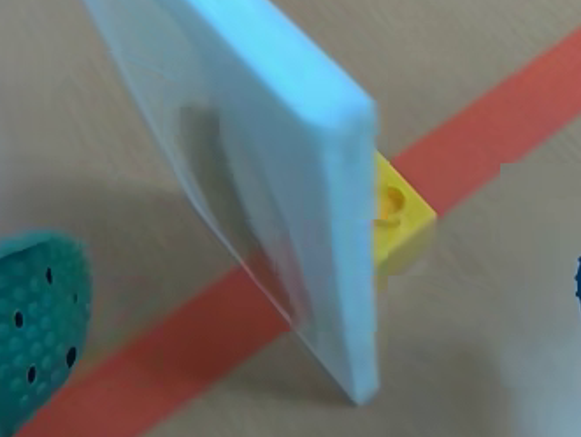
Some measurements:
From the viewpoint of this photo, the small yellow brick at (404, 216) is 15.0 cm away.
From the viewpoint of this photo, the surface at (462, 53) is 18.4 cm away.
From the viewpoint of this photo, the surface at (518, 164) is 16.9 cm away.
From the viewpoint of this photo, the surface at (100, 325) is 17.1 cm away.
From the viewpoint of this photo, the surface at (144, 265) is 17.5 cm away.
From the viewpoint of this photo, the surface at (511, 46) is 18.2 cm away.
Measured from the camera, the surface at (336, 401) is 15.5 cm away.
The camera sees the surface at (257, 402) at a depth of 15.8 cm.
